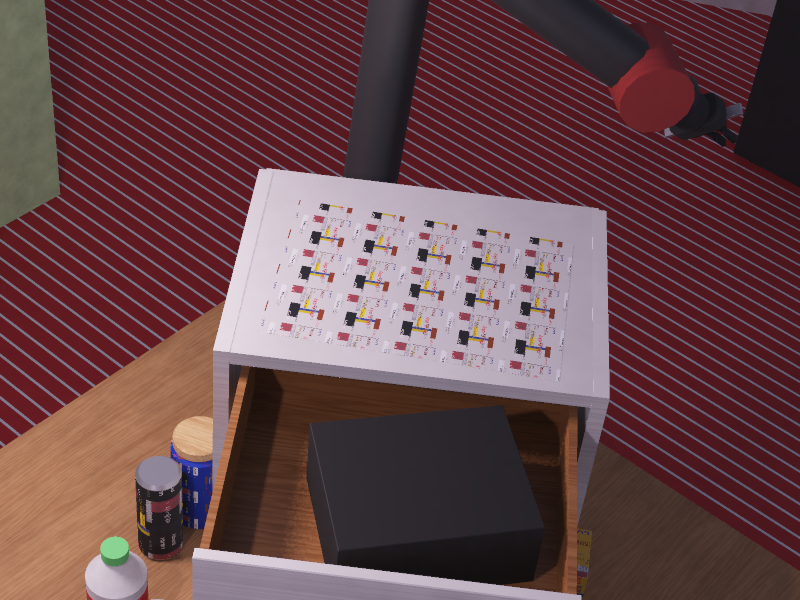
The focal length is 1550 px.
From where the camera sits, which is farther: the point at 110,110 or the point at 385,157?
the point at 110,110

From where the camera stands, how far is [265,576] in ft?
4.380

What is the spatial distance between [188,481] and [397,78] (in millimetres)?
529

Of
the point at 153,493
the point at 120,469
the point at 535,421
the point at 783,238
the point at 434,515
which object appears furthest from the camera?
the point at 783,238

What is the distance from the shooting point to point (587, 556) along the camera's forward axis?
70.26 inches

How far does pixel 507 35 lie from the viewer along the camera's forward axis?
4.450 metres

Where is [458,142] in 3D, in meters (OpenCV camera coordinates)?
(0.153, -0.412, 4.051)

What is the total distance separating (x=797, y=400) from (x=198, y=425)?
1.981m

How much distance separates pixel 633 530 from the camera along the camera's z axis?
6.350ft

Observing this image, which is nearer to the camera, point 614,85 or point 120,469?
point 614,85

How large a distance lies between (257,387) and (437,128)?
2.561 m

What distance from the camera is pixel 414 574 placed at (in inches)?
55.06

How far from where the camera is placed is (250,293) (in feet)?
5.090

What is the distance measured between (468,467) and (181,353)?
29.80 inches

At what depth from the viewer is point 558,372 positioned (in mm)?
1505

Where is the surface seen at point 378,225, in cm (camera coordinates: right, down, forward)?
(-2.3, -7.9, 164.6)

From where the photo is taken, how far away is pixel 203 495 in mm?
1832
